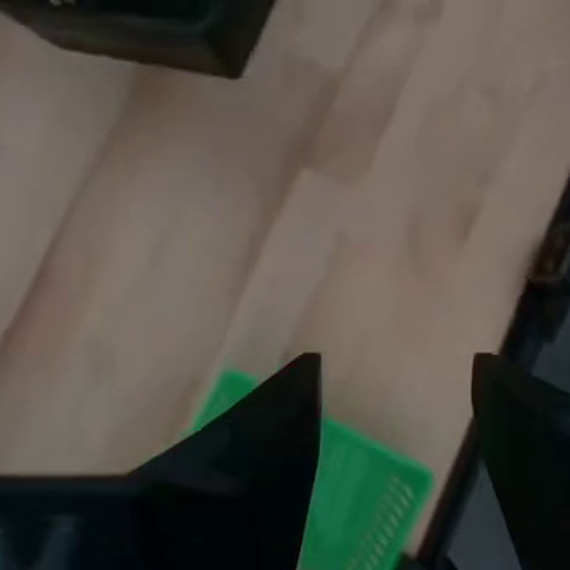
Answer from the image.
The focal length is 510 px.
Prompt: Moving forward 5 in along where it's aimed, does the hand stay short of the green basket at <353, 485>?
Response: Yes.

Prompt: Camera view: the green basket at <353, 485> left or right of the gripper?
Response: left

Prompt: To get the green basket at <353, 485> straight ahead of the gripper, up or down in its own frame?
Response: Down.

